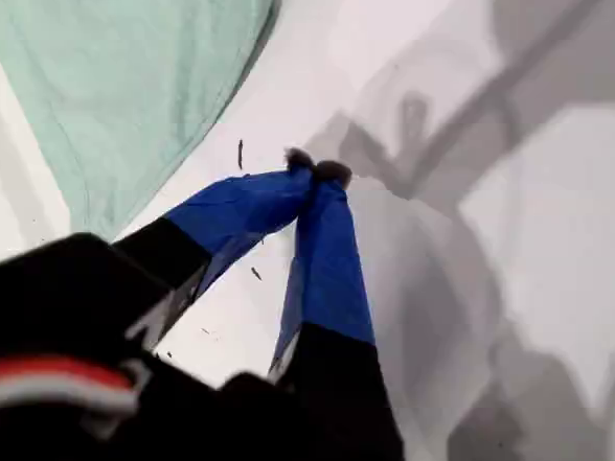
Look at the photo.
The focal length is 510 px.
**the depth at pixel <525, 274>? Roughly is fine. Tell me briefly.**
In this image, the depth of pixel <525, 274> is roughly 6 in.

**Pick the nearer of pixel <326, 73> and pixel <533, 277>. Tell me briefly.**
The nearer to the camera, of pixel <326, 73> and pixel <533, 277>, is pixel <533, 277>.

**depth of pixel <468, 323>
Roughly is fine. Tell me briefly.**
The camera sees pixel <468, 323> at a depth of 6 in.

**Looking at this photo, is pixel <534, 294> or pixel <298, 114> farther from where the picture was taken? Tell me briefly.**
Of pixel <534, 294> and pixel <298, 114>, the one with the larger depth is pixel <298, 114>.

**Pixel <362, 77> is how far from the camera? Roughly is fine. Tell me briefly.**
The distance from the camera to pixel <362, 77> is 6 in.

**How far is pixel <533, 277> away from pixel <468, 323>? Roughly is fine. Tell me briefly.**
The distance of pixel <533, 277> from pixel <468, 323> is about 1 in.

